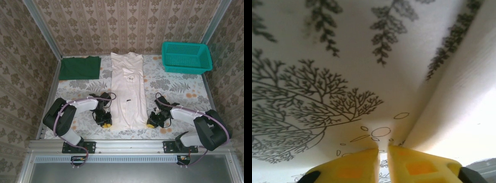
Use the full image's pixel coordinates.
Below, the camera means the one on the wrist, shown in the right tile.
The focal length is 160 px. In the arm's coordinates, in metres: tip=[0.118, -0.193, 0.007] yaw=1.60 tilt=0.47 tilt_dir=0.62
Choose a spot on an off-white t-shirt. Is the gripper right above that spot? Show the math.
Off-white t-shirt: pixel (485, 94)
Spot straight below the gripper: (389, 151)
Offset right in the picture ~ 0.039 m
Offset up in the picture ~ 0.042 m
Picture right, in the arm's axes = (cos(yaw), sin(yaw)) = (cos(1.60), sin(1.60)) = (-0.029, 1.000)
Picture up, in the arm's axes = (-sin(yaw), cos(yaw)) = (-1.000, -0.029)
Move = offset right * picture right + offset up * picture up = 0.039 * (-0.029, 1.000) + 0.042 * (-1.000, -0.029) = (-0.043, 0.038) m
New position = tip + move = (0.118, -0.193) + (-0.043, 0.038) = (0.075, -0.155) m
Length of the move = sqrt((-0.043)**2 + 0.038**2) = 0.057 m
Lined up (within 0.02 m)? 0.057 >= 0.02, so no
